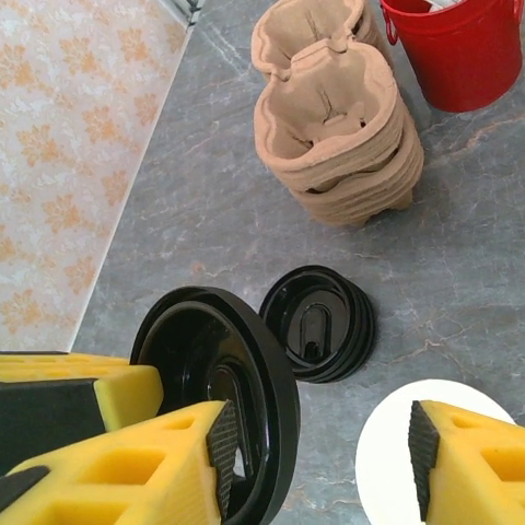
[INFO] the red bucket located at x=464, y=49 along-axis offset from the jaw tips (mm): 291
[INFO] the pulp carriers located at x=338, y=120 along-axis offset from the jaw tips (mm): 294
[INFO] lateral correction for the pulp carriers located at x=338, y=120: right
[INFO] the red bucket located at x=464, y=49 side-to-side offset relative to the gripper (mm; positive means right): 109
